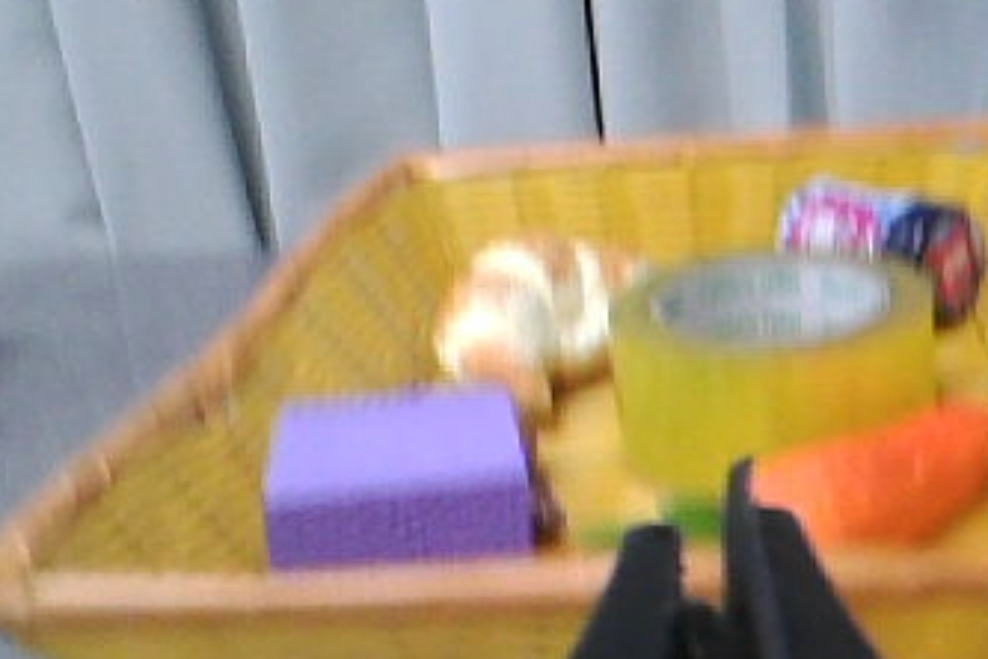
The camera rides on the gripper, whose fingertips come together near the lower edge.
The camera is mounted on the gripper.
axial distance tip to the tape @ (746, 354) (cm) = 30.9
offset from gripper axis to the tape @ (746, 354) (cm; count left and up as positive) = [-1.3, -12.2]
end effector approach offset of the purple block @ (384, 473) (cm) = 20.4
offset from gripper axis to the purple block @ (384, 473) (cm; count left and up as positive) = [+7.6, -10.4]
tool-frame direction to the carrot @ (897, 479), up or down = down
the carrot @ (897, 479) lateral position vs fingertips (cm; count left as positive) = -5.2
